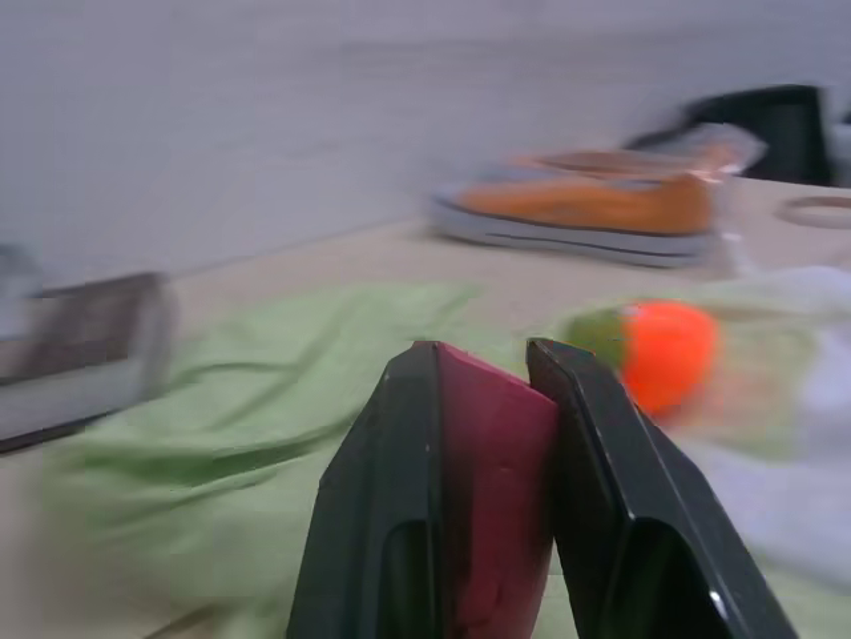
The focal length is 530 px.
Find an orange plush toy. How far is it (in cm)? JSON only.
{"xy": [636, 345], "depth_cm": 24.4}
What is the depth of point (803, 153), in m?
0.879
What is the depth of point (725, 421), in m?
0.238
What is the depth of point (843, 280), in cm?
37.6
